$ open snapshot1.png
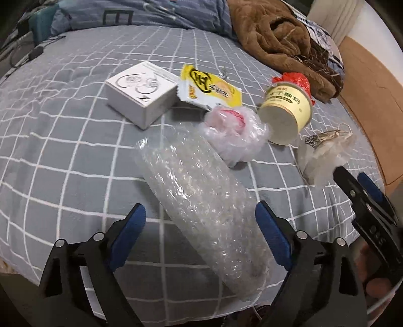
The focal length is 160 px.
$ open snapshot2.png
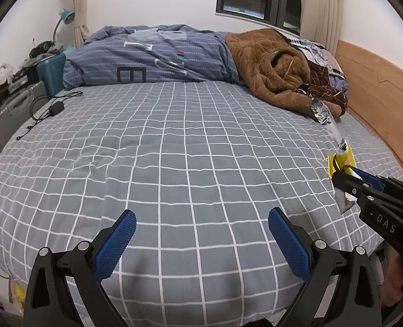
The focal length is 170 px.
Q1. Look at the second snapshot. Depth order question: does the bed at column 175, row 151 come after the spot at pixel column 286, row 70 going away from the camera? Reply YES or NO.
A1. NO

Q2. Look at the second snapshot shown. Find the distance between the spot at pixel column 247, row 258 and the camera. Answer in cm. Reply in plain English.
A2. The estimated depth of the spot at pixel column 247, row 258 from the camera is 18.1 cm.

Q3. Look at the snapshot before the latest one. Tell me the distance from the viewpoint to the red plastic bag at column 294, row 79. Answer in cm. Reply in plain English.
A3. The camera sees the red plastic bag at column 294, row 79 at a depth of 20.8 cm.

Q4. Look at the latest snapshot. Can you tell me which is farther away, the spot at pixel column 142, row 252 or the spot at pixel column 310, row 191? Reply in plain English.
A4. Between the spot at pixel column 142, row 252 and the spot at pixel column 310, row 191, the object deeper in the scene is the spot at pixel column 310, row 191.

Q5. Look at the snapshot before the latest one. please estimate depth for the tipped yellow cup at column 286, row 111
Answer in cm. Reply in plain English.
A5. The distance between the lens and the tipped yellow cup at column 286, row 111 is 15.9 cm.

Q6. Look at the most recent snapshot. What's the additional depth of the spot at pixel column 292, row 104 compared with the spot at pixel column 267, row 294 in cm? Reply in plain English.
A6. The range offset of the spot at pixel column 292, row 104 beyond the spot at pixel column 267, row 294 is 42.6 cm.

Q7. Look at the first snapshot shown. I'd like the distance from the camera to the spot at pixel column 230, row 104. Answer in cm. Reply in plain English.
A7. The spot at pixel column 230, row 104 sits 20.9 cm from the camera.

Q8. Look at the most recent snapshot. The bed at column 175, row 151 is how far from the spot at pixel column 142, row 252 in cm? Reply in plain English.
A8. The distance of the spot at pixel column 142, row 252 from the bed at column 175, row 151 is about 20.2 cm.

